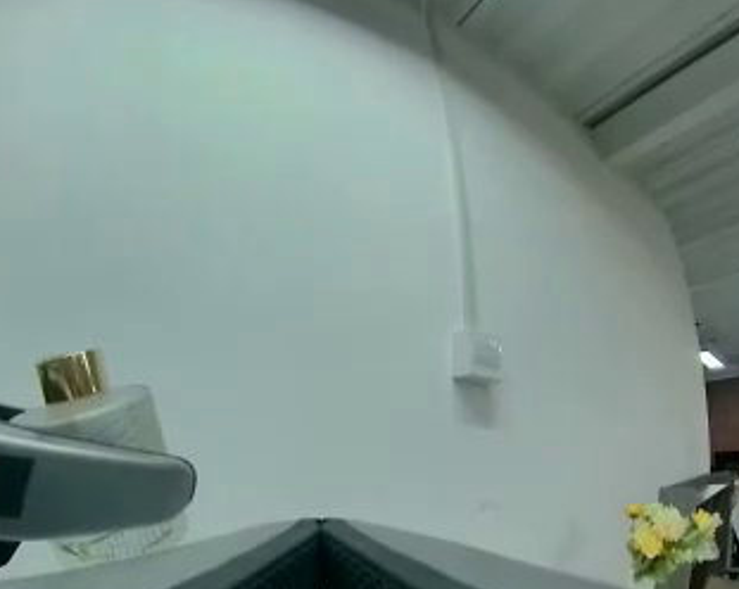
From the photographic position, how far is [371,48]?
83.5 cm

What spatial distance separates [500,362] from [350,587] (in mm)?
595

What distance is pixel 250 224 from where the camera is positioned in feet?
1.669

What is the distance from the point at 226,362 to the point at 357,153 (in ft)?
1.505

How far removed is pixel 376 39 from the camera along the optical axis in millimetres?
863

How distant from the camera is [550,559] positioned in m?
0.620

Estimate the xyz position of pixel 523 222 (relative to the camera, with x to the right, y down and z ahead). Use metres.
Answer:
(0.393, -0.188, 0.900)

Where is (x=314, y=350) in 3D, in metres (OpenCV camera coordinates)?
(-0.076, 0.079, 0.497)

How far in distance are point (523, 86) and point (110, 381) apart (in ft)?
5.132

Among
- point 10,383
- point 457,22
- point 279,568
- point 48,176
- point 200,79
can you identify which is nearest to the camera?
point 279,568

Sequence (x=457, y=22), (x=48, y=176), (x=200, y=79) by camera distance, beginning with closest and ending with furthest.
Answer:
1. (x=48, y=176)
2. (x=200, y=79)
3. (x=457, y=22)

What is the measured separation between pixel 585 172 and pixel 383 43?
913 mm

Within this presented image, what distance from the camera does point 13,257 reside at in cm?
32.1

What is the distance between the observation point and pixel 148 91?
0.491 m

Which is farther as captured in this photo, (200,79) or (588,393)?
(588,393)

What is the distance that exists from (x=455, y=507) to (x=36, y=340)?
0.654 m

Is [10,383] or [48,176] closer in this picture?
[10,383]

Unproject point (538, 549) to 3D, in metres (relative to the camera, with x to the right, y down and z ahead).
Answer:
(0.364, 0.508, 0.607)

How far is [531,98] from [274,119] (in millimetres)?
1106

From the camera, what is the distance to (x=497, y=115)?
104.2cm

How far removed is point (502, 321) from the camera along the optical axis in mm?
729

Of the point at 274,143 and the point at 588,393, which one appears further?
the point at 588,393

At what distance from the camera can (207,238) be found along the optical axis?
467 mm
